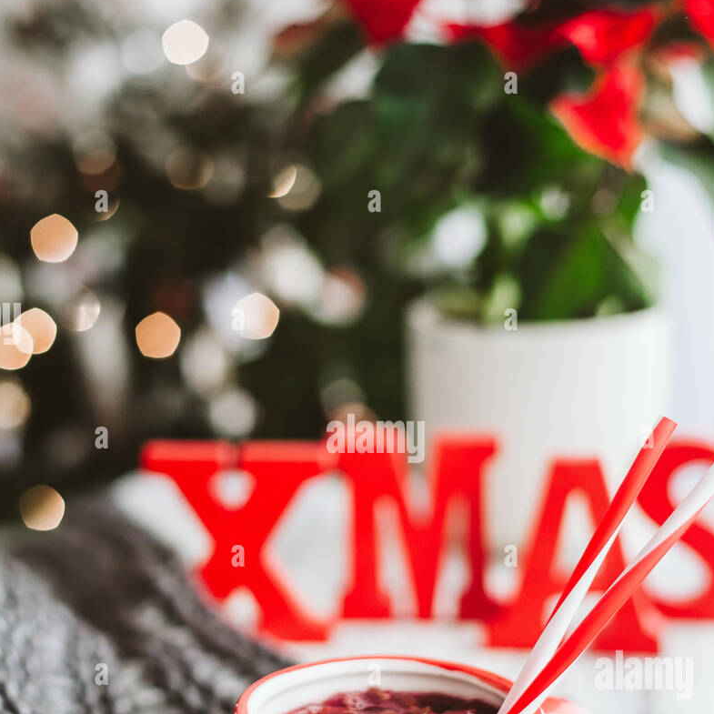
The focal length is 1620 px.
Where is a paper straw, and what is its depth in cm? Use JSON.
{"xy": [587, 568], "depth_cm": 46.7}
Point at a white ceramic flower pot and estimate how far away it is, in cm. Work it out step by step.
Position in the image: (541, 396)
Opposite edges: (409, 406), (669, 386)
Size in the image = sqrt((669 - 409)**2 + (406 - 386)**2) = 261 px
Actual size ~ 12.3 cm
Distance = focal length * actual size / size in the image = 1620 * 12.3 / 261 = 76.3 cm
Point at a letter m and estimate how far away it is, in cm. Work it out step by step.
Position in the image: (417, 524)
Opposite edges: (383, 617), (450, 437)
Size in the image = sqrt((450 - 383)**2 + (617 - 437)**2) = 192 px
Actual size ~ 8.6 cm
Distance = focal length * actual size / size in the image = 1620 * 8.6 / 192 = 72.6 cm
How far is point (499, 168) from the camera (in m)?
0.759
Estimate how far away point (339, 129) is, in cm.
77.7
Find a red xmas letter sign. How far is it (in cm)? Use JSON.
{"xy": [436, 536], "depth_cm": 72.3}
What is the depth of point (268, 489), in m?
0.718
